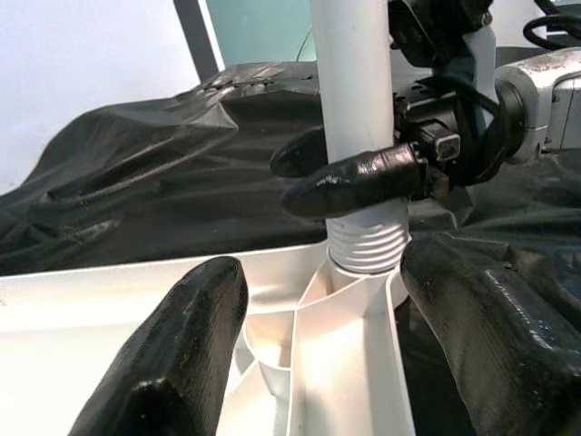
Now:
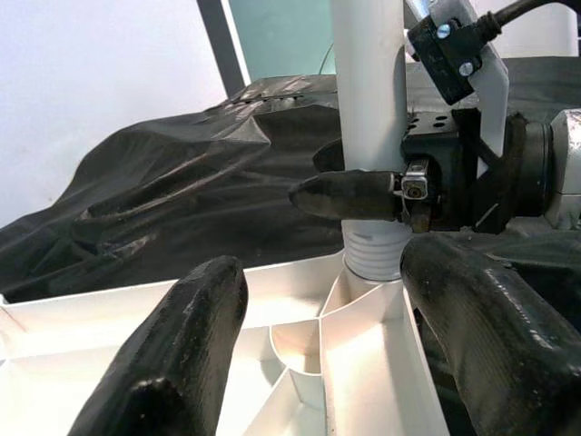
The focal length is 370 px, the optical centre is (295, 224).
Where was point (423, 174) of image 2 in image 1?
moved
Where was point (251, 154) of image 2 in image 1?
[217, 139]
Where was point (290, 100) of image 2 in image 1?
[261, 86]
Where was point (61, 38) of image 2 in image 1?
[19, 15]
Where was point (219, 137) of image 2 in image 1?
[187, 122]
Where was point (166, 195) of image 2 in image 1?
[130, 179]
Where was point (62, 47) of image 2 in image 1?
[20, 25]
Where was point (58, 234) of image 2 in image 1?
[16, 218]
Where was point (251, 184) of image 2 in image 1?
[216, 168]
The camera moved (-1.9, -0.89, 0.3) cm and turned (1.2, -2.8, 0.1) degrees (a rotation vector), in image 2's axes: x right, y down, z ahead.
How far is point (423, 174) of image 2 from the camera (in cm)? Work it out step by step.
Match in image 1: it moved, so can't triangulate
Estimated depth ~ 18.0 cm
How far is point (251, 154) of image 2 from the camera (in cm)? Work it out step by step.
Match in image 1: (217, 139)
Lens distortion: small
Corrected for the turn = (217, 139) rotated by (-1.2, 2.8, -0.1) degrees = (236, 148)
Parallax in x = 236 - 251 = -15 px
Pixels from centre = 236 - 295 = -59 px
Depth = (focal length * move right - pixels from centre * move ahead) / parallax = (370 * (-1.9) - (-59) * 0.3) / (-15) = (-703 - (-17.7)) / (-15) = -685.3 / (-15) = 45.7 cm
